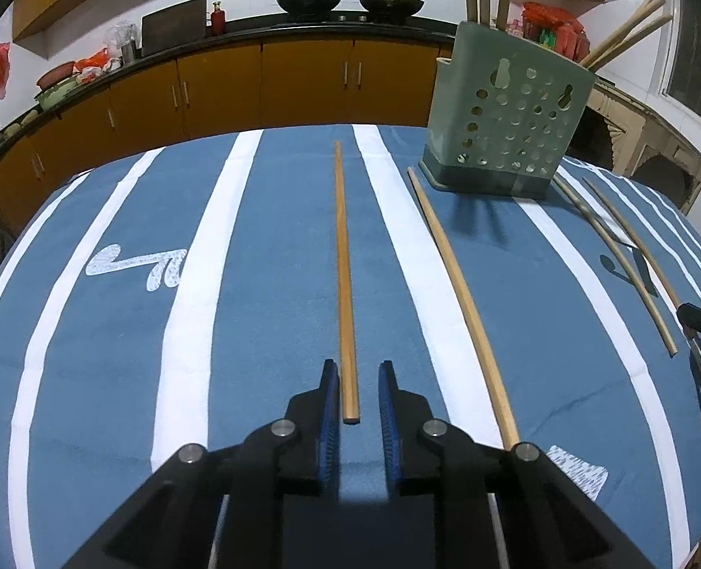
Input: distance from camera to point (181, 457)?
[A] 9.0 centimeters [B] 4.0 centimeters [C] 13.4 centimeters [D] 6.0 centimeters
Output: [D]
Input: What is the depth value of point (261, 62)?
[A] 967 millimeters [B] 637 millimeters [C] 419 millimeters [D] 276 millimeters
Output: [A]
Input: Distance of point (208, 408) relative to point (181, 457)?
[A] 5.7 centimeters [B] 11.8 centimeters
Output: [A]
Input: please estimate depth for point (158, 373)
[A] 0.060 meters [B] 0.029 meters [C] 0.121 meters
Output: [C]
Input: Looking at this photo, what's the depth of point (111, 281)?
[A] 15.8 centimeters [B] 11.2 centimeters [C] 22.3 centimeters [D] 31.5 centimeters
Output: [A]
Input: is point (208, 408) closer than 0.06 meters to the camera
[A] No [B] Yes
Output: [A]
